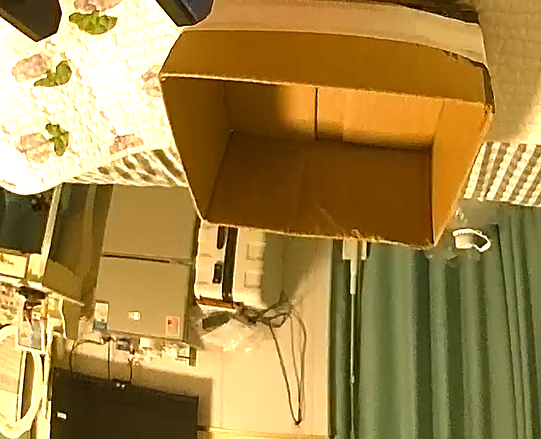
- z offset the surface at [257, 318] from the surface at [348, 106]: 1.536 m
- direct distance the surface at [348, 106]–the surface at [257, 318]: 1.619 m
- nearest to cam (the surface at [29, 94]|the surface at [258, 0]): The surface at [258, 0]
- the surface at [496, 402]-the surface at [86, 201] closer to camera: The surface at [496, 402]
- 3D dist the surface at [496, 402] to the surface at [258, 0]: 2.152 m
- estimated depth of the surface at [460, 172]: 0.347 m
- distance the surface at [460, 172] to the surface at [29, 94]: 0.440 m
